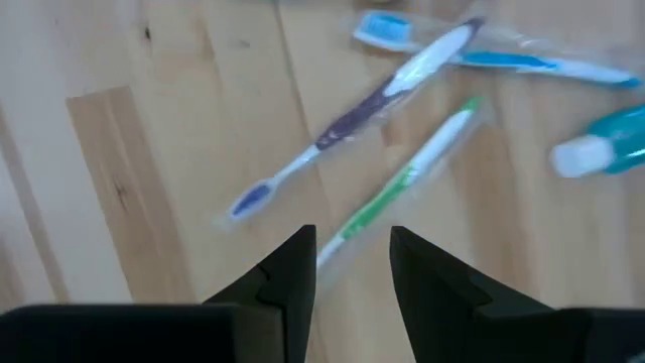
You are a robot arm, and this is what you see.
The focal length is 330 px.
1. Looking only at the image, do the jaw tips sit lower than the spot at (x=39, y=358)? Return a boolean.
False.
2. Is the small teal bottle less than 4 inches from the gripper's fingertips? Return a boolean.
False
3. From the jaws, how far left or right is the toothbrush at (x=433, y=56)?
2.2 inches right to line up with the toothbrush at (x=433, y=56).
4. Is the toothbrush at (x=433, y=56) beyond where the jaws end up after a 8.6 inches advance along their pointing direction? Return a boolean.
False
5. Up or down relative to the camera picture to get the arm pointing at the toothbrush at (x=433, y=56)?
Go up to aim at the toothbrush at (x=433, y=56).
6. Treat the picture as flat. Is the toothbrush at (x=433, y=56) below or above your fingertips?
In the picture, the toothbrush at (x=433, y=56) is above the fingertips.
